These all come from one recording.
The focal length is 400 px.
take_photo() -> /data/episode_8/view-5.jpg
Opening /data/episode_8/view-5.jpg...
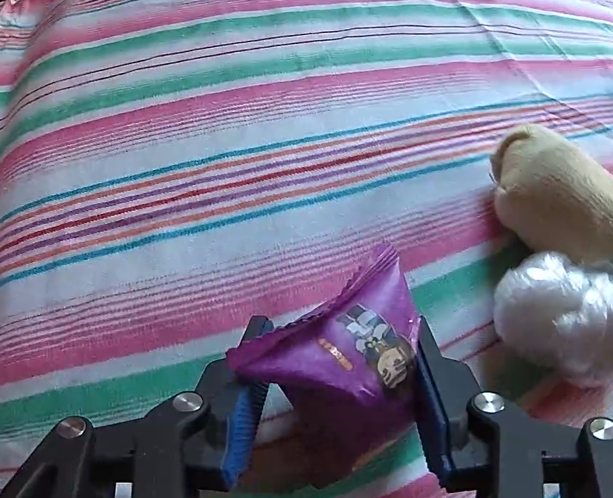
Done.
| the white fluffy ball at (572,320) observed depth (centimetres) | 11.3 |
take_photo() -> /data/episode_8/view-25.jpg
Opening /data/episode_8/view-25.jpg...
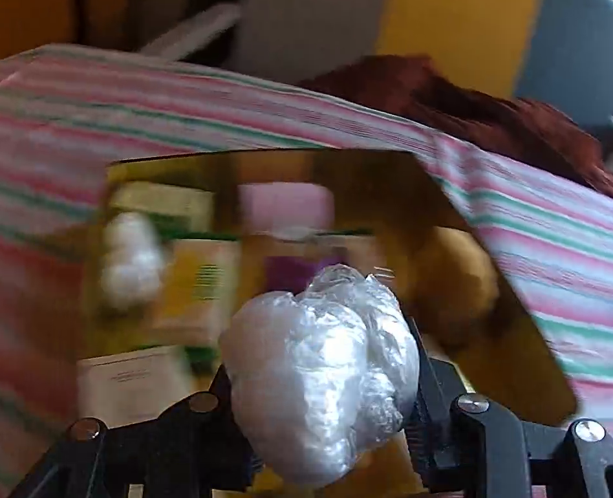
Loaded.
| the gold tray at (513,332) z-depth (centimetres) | 25.2 |
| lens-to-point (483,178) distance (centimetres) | 45.5 |
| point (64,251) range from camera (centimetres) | 28.5 |
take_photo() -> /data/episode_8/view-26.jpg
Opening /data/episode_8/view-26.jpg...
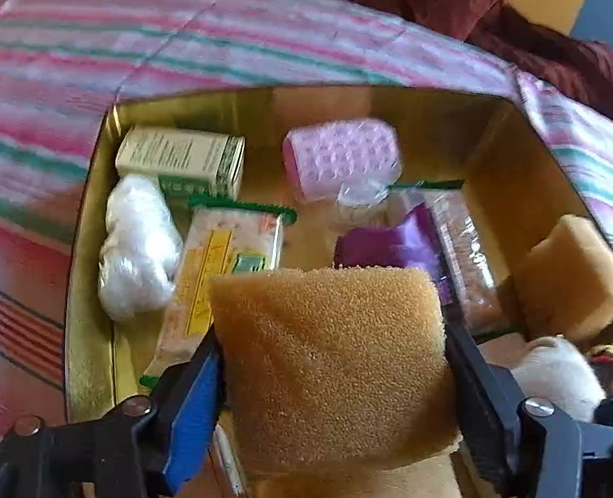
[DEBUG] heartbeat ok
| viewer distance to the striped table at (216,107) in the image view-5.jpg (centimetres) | 17.2 |
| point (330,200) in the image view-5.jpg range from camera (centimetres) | 15.7 |
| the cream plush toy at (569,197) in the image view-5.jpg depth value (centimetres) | 12.6 |
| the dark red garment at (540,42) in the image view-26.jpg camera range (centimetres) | 45.7 |
